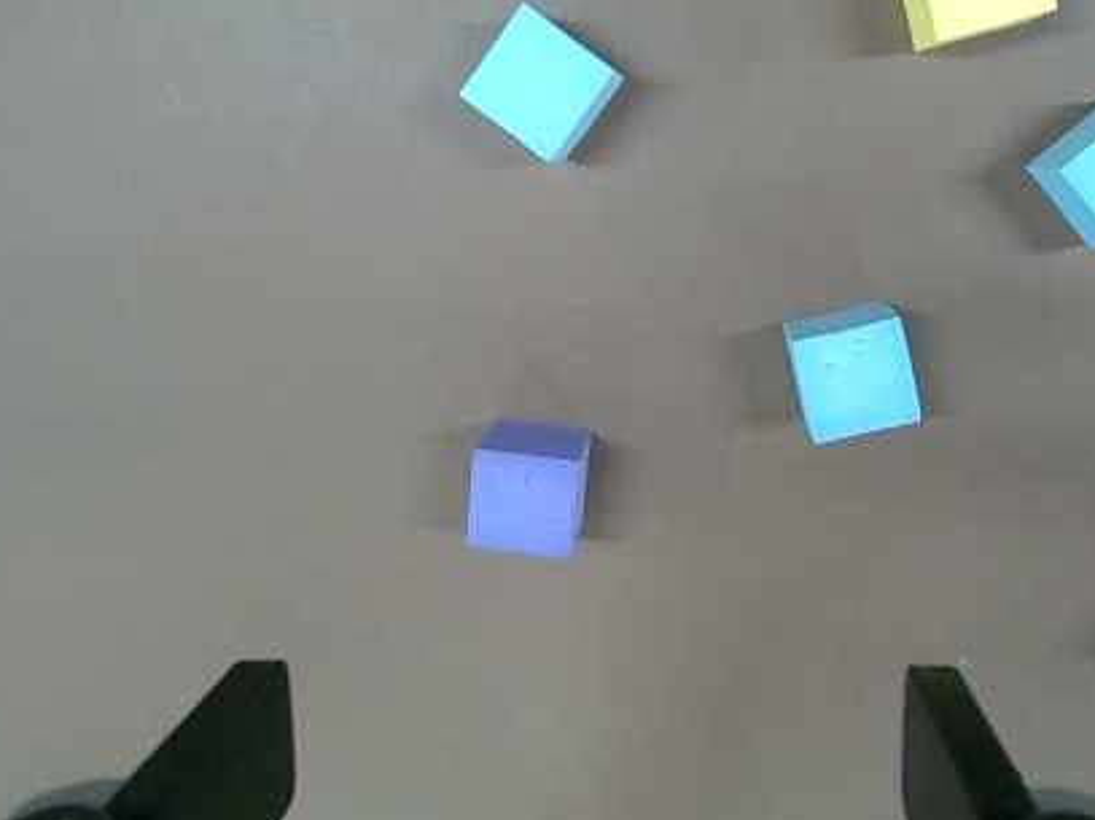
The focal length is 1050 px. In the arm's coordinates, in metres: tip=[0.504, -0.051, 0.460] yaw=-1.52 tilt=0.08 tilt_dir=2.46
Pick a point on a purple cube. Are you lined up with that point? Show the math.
Purple cube: at (531, 466)
Spot straight below the gripper: (685, 322)
Error right in the image ≈ -0.086 m
Error up in the image ≈ -0.073 m
Image right, in the arm's axes = (cos(yaw), sin(yaw)) = (cos(-1.52), sin(-1.52)) = (0.051, -0.999)
Image up, in the arm's axes = (-sin(yaw), cos(yaw)) = (0.999, 0.051)
Move = error right × image right + error up × image up = -0.086 × (0.051, -0.999) + (-0.073) × (0.999, 0.051) = (-0.077, 0.082) m
Target = tip + move = (0.504, -0.051) + (-0.077, 0.082) = (0.427, 0.031) m
Length of the move = √((-0.077)² + 0.082²) = 0.112 m
Lined up (within 0.02 m)? 0.112 ≥ 0.02, so no
